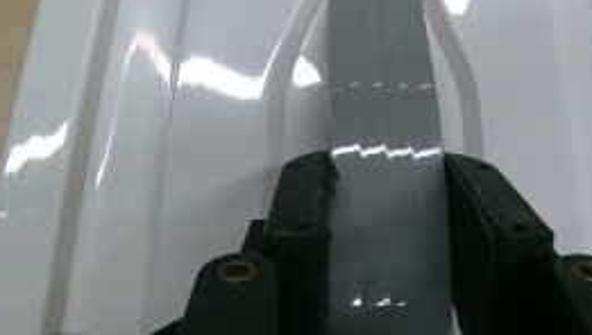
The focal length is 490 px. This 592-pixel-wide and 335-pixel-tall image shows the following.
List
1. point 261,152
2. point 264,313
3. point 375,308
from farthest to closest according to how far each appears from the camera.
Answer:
point 261,152 > point 375,308 > point 264,313

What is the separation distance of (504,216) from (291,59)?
64 mm

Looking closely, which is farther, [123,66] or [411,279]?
[123,66]

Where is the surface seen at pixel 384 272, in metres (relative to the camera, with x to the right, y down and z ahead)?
(0.016, 0.019, 0.086)

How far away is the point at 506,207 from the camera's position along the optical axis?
2.87 inches

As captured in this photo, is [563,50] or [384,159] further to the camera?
[563,50]

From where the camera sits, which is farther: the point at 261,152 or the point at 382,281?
the point at 261,152

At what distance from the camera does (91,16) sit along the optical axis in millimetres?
113

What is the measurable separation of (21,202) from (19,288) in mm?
16

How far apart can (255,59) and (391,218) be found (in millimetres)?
53

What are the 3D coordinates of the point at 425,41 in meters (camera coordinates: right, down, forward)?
(0.027, -0.027, 0.102)

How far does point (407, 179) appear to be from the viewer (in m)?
0.088

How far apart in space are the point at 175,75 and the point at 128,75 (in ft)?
0.033

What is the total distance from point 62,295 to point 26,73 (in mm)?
47

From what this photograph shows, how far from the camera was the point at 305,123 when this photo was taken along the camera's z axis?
0.108 metres

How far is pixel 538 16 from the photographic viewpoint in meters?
0.119

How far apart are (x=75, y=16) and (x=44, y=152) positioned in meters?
0.032

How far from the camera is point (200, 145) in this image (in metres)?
0.109

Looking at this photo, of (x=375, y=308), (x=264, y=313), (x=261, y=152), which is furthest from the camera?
(x=261, y=152)

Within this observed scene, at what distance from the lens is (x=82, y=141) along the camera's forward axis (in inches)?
4.15

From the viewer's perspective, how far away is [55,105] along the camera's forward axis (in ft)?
0.348

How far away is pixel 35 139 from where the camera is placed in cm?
10.4

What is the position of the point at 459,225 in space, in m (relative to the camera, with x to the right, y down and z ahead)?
(0.028, 0.010, 0.081)
